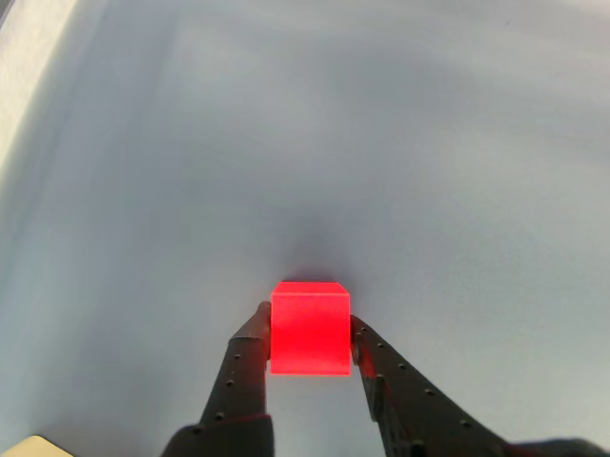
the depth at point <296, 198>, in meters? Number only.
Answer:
0.149
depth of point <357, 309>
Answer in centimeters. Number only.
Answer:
14.9
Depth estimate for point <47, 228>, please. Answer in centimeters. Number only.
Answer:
14.4
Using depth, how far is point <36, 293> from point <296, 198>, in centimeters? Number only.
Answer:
17.3
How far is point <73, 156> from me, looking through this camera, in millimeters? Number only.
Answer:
146
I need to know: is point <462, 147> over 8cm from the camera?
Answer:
Yes
